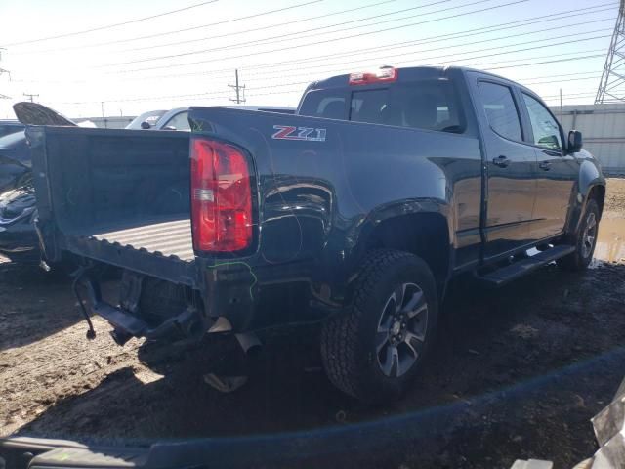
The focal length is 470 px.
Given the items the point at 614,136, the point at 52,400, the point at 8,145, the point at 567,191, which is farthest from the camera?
the point at 614,136

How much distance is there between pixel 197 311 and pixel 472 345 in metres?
2.50

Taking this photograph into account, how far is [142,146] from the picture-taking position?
353 centimetres

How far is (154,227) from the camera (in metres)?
3.37

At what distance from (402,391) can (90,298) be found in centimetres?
209

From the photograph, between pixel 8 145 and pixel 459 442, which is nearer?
pixel 459 442

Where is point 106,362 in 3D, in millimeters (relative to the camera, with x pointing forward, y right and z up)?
(3564, -1556, -964)

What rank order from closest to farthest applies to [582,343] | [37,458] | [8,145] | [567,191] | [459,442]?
[37,458], [459,442], [582,343], [567,191], [8,145]

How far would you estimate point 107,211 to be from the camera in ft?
11.4

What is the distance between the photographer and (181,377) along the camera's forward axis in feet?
10.8

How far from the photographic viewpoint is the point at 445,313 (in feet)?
15.1

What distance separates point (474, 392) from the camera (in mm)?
3094

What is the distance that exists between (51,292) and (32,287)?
0.35 m

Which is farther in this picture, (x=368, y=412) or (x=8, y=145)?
(x=8, y=145)

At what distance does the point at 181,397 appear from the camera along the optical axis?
3.03 m

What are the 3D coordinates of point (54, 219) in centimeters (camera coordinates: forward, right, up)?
(320, -175, 10)

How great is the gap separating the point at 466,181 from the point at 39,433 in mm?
3136

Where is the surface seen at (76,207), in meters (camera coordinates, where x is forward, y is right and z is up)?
(3.27, -1.64, 0.19)

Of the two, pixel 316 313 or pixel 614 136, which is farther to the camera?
pixel 614 136

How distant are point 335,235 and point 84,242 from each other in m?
1.71

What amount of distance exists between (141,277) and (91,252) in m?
0.50

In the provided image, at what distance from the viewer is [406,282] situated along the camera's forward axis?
2869 millimetres

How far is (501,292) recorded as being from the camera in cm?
527
